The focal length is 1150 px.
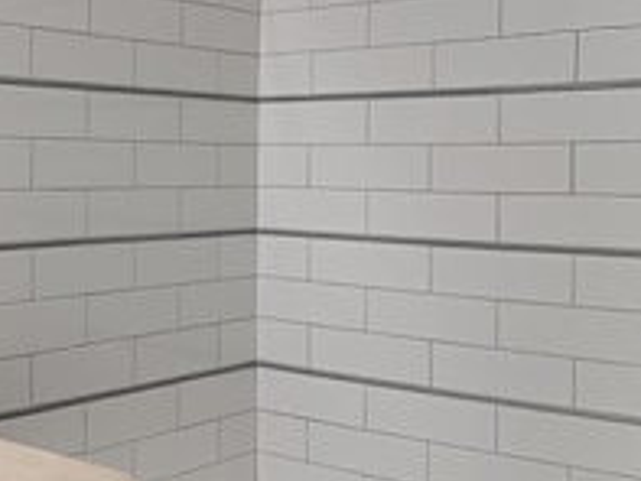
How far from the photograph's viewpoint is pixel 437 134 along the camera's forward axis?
2.61 m

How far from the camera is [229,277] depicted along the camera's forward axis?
2.76 meters

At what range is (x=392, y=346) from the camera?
2.69m

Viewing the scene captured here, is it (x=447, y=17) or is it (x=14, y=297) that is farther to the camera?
(x=447, y=17)

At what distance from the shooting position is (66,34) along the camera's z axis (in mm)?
2231

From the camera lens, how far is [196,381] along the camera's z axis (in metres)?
2.66

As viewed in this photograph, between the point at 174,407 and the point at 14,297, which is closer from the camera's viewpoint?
the point at 14,297

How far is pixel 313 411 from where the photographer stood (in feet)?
9.20

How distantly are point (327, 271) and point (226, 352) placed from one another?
0.31 metres

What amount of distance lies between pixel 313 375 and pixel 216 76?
74 centimetres

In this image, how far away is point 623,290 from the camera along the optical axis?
245 centimetres

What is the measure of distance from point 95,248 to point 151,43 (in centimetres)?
47

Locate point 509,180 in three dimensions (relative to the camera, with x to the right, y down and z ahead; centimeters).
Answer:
(38, -13, 255)

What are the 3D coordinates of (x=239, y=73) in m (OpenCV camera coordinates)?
(-0.20, -0.40, 2.75)

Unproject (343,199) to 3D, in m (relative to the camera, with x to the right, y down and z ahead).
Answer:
(0.04, -0.10, 2.74)

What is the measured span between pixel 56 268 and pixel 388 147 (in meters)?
0.83

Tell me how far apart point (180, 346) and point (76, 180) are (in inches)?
20.1

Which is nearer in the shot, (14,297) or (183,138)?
(14,297)

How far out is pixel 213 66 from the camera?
2.66m

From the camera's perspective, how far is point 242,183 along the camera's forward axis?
279cm

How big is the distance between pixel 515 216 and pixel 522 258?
0.09m
